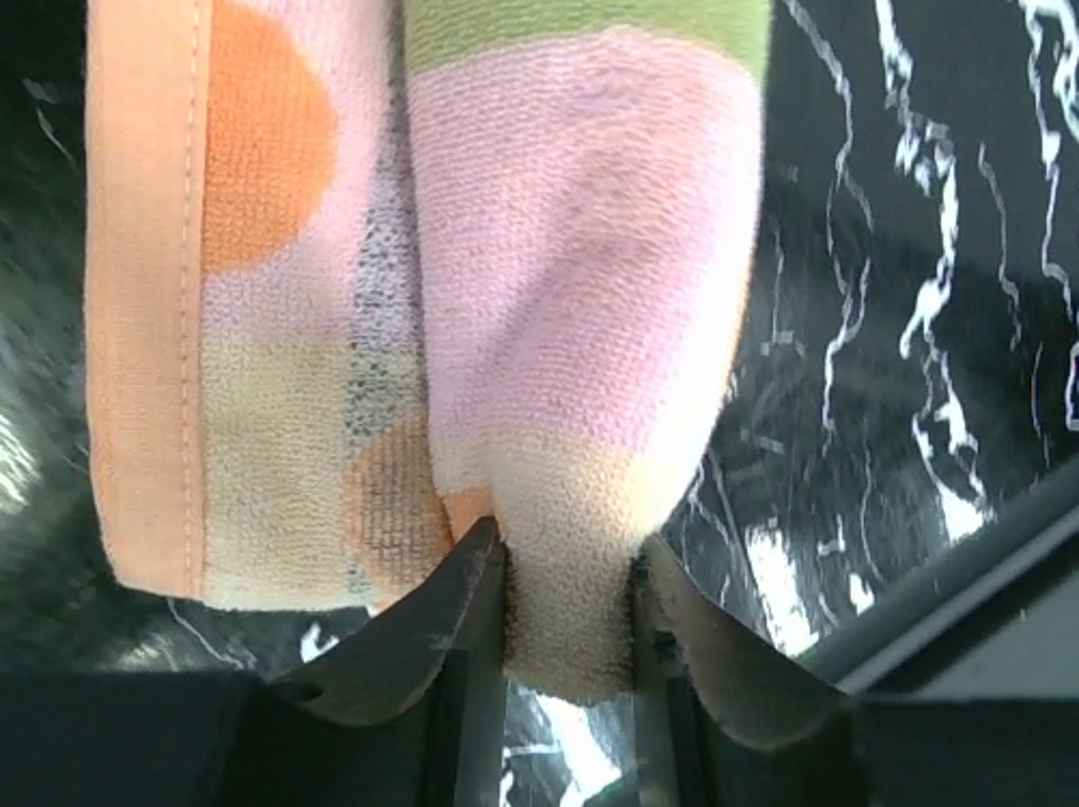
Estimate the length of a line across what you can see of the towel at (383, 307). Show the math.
Actual size: about 10.0 cm
Edges: (87, 307), (741, 307)
Size in the image = 741 - 87 = 654 px
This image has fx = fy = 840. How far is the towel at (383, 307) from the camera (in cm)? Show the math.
Distance = focal length * actual size / size in the image = 840 * 10.0 / 654 = 12.8 cm
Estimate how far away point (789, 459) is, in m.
0.219
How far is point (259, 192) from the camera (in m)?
0.131
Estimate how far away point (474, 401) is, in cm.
13.2
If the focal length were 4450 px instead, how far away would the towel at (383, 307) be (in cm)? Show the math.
Distance = focal length * actual size / size in the image = 4450 * 10.0 / 654 = 68.0 cm
